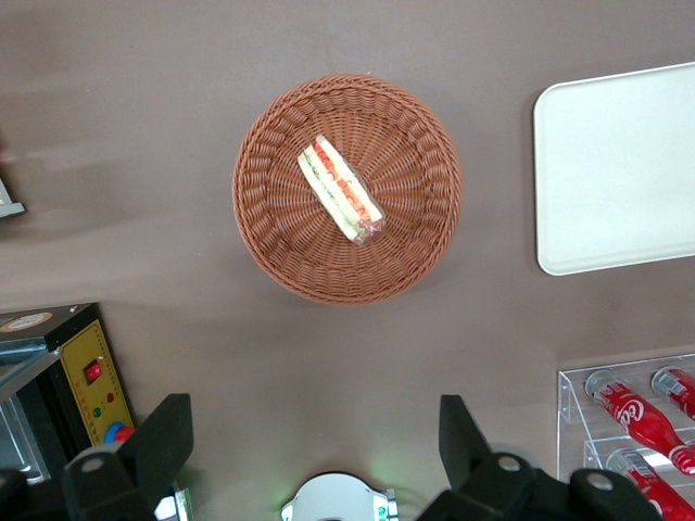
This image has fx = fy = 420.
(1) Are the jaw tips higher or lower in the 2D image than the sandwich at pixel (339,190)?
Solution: Lower.
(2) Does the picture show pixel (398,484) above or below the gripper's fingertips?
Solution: Below.
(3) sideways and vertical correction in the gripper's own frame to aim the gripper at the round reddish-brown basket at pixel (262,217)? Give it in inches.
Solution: Left 4 in, then up 2 in.
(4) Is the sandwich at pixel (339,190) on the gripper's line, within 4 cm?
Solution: No.
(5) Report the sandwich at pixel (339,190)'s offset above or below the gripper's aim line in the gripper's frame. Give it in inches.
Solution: Up 3 in.
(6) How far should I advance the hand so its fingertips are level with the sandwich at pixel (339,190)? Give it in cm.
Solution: About 35 cm.
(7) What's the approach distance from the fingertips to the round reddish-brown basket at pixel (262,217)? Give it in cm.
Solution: About 42 cm.
